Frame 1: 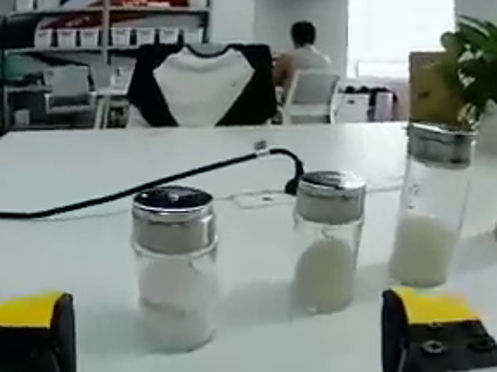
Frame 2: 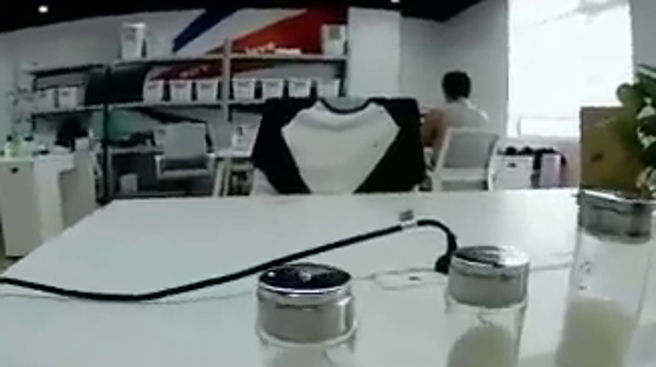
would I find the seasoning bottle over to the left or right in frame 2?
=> right
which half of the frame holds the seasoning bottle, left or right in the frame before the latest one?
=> right
